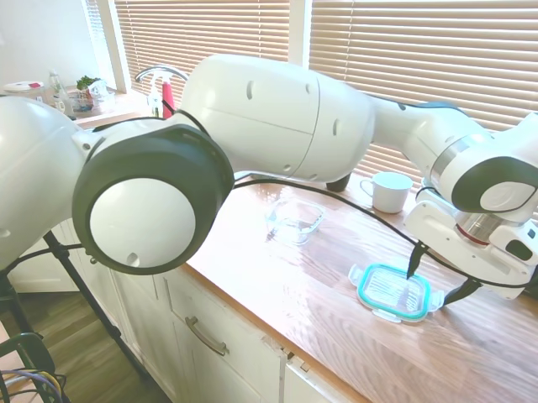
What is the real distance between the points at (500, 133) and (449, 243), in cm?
20.7
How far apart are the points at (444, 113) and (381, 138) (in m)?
0.088
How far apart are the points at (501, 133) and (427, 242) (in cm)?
22.7
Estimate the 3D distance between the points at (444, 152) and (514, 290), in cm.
24.8
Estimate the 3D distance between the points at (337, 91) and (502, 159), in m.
0.220
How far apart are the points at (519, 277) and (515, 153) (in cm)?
20.4
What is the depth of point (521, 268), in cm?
45.6
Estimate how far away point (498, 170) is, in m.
0.364
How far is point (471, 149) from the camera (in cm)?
38.4
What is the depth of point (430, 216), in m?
0.545
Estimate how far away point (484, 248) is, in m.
0.496
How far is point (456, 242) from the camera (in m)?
0.524
